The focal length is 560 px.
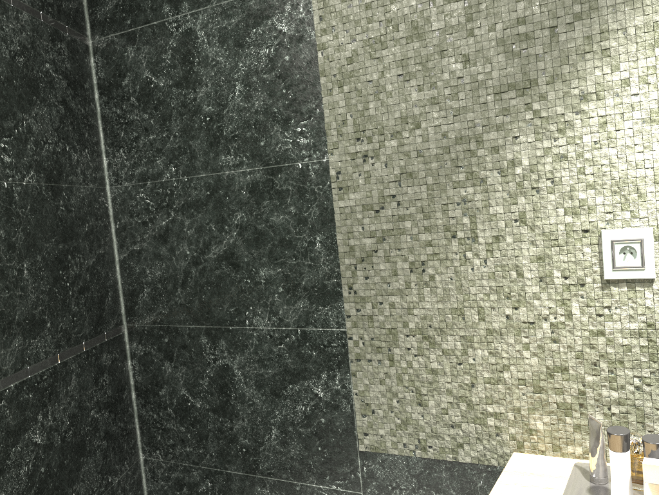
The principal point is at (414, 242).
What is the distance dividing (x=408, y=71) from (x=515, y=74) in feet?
1.04

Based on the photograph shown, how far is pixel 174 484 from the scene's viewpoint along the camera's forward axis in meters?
2.23

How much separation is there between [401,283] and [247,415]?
0.82 metres

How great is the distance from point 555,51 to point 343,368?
1.15 metres

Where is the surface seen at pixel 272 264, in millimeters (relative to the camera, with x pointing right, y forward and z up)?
(-482, 1918, -72)

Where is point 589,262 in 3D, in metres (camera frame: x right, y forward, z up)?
(0.46, 1.48, -0.05)

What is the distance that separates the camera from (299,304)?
189cm

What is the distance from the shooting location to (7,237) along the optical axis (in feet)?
5.33

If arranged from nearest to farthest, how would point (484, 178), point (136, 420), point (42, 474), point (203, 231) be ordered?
point (484, 178) < point (42, 474) < point (203, 231) < point (136, 420)

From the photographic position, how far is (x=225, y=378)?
206 cm

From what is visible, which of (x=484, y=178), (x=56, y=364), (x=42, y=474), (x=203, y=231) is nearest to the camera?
(x=484, y=178)

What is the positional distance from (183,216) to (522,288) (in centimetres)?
127

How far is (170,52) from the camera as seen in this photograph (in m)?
2.01

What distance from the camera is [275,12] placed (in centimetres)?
181

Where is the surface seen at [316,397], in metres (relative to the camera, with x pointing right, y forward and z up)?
(-0.33, 1.90, -0.52)

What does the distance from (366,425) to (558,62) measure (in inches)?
48.8

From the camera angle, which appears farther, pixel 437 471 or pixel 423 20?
pixel 437 471

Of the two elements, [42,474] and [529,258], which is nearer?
[529,258]

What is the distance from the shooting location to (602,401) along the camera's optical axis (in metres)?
1.50

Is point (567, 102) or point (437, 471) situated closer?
point (567, 102)

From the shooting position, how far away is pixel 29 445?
164cm

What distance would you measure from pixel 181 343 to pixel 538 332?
1.37m

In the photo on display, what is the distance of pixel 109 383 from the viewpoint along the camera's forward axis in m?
2.11
